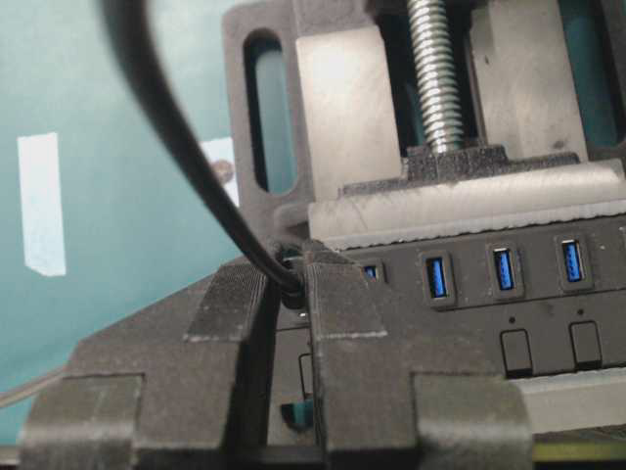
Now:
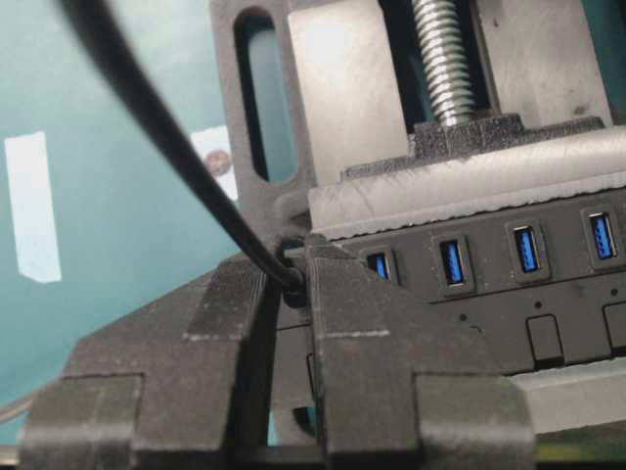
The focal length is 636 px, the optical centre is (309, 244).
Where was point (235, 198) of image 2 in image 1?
[237, 205]
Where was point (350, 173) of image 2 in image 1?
[347, 190]
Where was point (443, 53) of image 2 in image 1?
[438, 85]
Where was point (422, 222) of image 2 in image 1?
[411, 239]
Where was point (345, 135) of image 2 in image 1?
[344, 154]
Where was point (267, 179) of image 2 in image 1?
[267, 190]
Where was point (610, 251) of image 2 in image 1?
[579, 274]
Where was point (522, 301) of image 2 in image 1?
[498, 315]
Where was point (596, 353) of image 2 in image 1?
[561, 367]
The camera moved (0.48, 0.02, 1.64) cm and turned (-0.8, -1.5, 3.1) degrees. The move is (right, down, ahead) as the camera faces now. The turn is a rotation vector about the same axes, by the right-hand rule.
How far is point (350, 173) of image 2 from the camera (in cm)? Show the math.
Same point in image 1: (347, 190)
Lens distortion: small
Without the rotation = (347, 190) rotated by (0.8, 1.5, -3.1) degrees = (361, 179)
Parallax in x = 361 - 350 = 11 px
Pixels from centre = 361 - 309 = 52 px
Depth = (focal length * move right - pixels from centre * move ahead) / parallax = (636 * 0.48 - 52 * 1.64) / 11 = (305.28 - 85.28) / 11 = 220 / 11 = 20.0 cm
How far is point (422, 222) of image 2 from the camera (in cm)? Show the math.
Same point in image 1: (411, 239)
Lens distortion: small
Without the rotation = (411, 239) rotated by (0.8, 1.5, -3.1) degrees = (428, 224)
Parallax in x = 428 - 422 = 6 px, too small to triangulate
Depth by eye ≈ 18.4 cm
